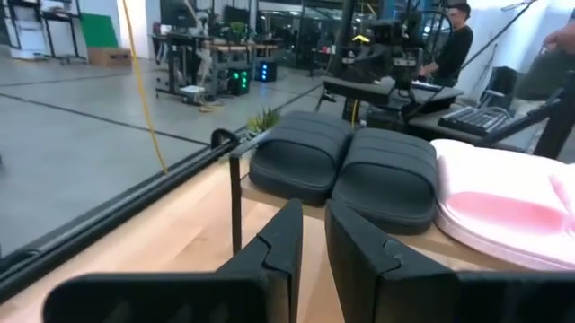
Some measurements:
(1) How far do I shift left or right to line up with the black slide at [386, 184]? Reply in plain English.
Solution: Around 7.7cm right.
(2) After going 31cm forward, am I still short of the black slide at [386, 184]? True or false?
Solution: False
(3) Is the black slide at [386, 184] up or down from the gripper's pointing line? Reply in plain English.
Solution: It's down in the gripper's frame.
